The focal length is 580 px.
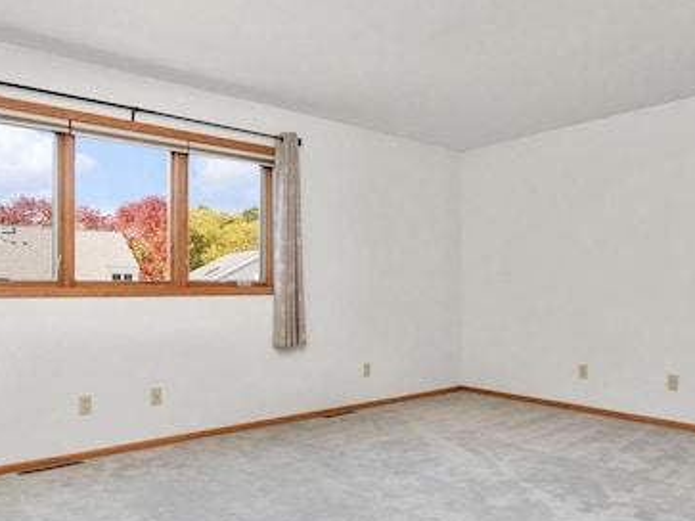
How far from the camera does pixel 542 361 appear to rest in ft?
16.4

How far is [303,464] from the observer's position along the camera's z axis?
3291 millimetres

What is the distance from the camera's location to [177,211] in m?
3.91

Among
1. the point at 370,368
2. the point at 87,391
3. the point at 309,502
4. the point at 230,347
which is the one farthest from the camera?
the point at 370,368

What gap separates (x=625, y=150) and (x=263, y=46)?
2.96 m

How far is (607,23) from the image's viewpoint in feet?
9.75

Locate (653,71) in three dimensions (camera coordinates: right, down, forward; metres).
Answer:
(1.94, -1.19, 3.65)

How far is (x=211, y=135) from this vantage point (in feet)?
13.3

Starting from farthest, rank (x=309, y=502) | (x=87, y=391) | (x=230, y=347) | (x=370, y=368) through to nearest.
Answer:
(x=370, y=368)
(x=230, y=347)
(x=87, y=391)
(x=309, y=502)

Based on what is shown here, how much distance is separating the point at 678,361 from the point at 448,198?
8.17 feet

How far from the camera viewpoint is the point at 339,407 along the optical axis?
15.5 ft

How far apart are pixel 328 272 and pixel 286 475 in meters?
1.94

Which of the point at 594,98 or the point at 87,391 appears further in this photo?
the point at 594,98

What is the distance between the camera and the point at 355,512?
8.44 feet

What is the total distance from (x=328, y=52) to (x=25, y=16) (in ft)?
5.08

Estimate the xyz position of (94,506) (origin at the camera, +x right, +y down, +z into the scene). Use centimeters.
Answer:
(-117, 115, 266)

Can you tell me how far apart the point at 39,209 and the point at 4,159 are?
12.6 inches

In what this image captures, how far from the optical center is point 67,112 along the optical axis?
343 centimetres

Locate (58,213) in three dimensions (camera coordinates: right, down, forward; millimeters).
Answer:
(-1714, -274, 3462)

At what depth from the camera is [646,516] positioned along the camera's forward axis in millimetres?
2494

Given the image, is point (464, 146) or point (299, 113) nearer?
point (299, 113)

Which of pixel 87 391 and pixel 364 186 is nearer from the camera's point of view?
pixel 87 391

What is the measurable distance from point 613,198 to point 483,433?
7.14ft
